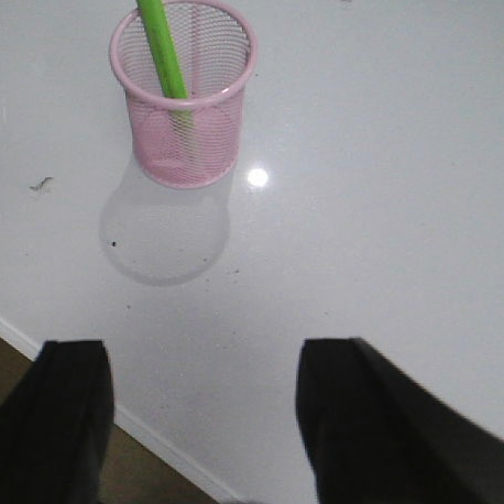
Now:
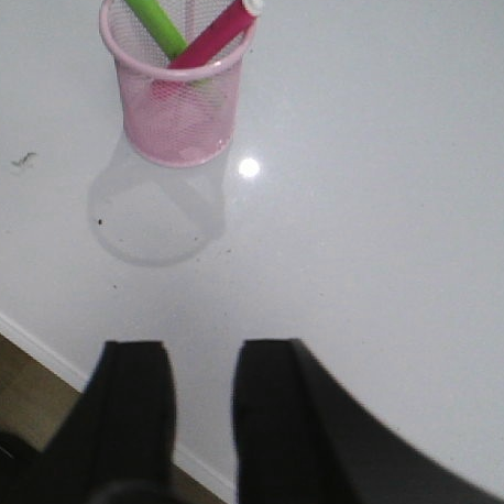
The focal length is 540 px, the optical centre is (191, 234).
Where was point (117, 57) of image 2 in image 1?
[126, 88]
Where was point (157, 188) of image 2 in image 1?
[167, 210]
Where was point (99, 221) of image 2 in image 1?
[113, 243]
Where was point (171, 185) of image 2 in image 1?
[180, 206]
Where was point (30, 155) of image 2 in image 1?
[47, 180]
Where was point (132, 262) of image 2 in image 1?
[144, 282]
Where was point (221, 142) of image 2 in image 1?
[227, 164]
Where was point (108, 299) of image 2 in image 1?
[121, 319]
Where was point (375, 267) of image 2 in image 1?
[380, 284]
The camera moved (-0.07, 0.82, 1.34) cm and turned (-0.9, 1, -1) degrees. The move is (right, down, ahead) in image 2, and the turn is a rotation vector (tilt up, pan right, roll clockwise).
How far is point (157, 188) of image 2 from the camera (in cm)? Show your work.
Match in image 1: (167, 210)
Lens distortion: small
Without the rotation = (167, 210) rotated by (0.9, -1, 1) degrees = (158, 201)
Parallax in y = 201 − 188 = 13 px
Pixels from centre = 201 − 234 = -33 px
Depth = (focal length × move down − pixels from centre × move ahead) ÷ parallax = (540 × 0.82 − (-33) × 1.34) ÷ 13 = (442.8 − (-44.22)) ÷ 13 = 487.02 ÷ 13 = 37.5 cm
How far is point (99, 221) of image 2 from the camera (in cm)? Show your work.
Match in image 1: (113, 243)
Lens distortion: small
Without the rotation = (113, 243) rotated by (0.9, -1, 1) degrees = (103, 233)
Parallax in y = 233 − 221 = 12 px
Pixels from centre = 233 − 234 = -1 px
Depth = (focal length × move down − pixels from centre × move ahead) ÷ parallax = (540 × 0.82 − (-1) × 1.34) ÷ 12 = (442.8 − (-1.34)) ÷ 12 = 444.14 ÷ 12 = 37.0 cm
